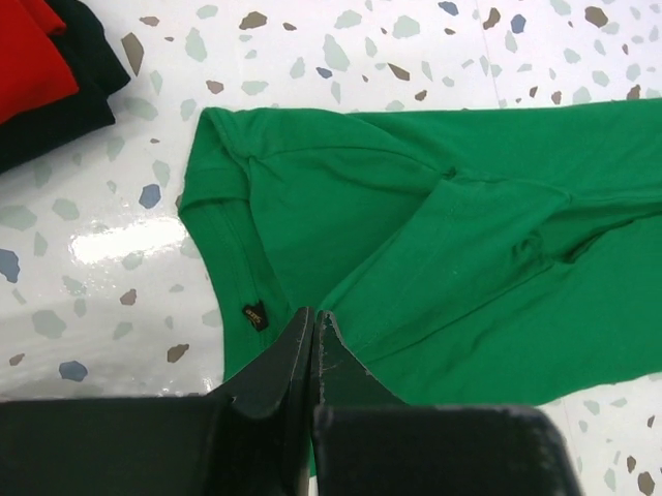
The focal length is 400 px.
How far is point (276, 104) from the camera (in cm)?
26.6
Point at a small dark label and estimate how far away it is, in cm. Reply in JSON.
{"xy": [256, 314], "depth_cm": 25.2}
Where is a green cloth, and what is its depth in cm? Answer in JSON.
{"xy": [479, 247], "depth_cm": 26.2}
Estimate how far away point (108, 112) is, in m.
0.22
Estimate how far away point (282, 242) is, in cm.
25.6
